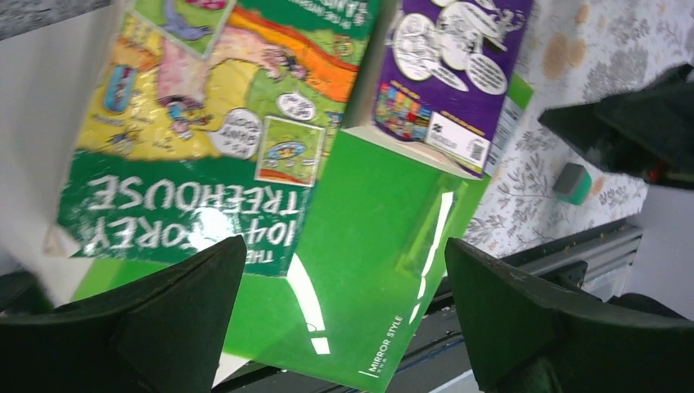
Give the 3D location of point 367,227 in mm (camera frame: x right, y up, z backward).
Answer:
(15, -22, -286)

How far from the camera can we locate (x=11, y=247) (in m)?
0.187

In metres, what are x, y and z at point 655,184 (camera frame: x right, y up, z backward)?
(0.235, 0.012, -0.266)

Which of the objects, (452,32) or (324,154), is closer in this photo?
(324,154)

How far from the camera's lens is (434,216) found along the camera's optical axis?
31.1 cm

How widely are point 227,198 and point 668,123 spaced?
0.866 ft

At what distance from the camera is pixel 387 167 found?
0.284 meters

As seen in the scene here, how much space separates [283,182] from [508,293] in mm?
155

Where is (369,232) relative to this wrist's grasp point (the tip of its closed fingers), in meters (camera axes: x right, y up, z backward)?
(0.019, -0.007, -0.139)

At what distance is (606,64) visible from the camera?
1.421 ft

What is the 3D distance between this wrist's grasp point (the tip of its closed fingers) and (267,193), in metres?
0.083

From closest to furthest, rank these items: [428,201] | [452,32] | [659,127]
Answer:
[659,127]
[452,32]
[428,201]

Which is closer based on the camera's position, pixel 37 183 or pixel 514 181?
pixel 37 183

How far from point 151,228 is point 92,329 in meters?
0.136

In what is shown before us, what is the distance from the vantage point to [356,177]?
27.3 centimetres

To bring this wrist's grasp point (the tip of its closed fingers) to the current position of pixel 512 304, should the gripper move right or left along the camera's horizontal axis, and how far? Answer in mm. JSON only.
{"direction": "right", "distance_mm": 43}

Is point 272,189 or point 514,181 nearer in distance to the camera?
point 272,189

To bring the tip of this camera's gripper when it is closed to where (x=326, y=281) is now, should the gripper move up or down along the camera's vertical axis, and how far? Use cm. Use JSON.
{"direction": "down", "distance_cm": 4.5}

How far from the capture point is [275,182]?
0.214 meters

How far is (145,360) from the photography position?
0.076 m

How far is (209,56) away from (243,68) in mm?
18

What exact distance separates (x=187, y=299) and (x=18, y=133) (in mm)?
157

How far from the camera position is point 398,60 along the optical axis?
9.13 inches

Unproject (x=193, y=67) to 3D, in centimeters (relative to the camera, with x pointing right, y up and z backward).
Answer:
(-7.8, 6.7, -17.5)

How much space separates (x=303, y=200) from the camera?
0.227m

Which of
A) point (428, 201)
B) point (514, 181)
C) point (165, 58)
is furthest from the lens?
point (514, 181)

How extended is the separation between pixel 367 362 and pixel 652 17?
22.00 inches
